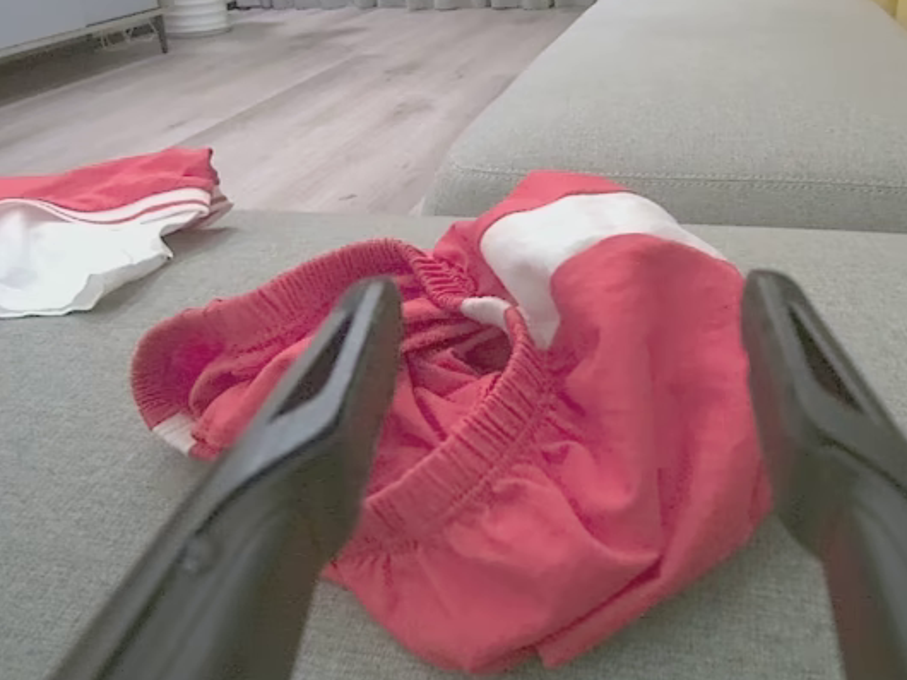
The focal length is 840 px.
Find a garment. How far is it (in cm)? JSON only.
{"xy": [569, 489], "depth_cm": 22.6}
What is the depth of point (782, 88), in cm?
83.6
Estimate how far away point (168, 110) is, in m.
2.367
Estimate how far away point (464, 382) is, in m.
0.263
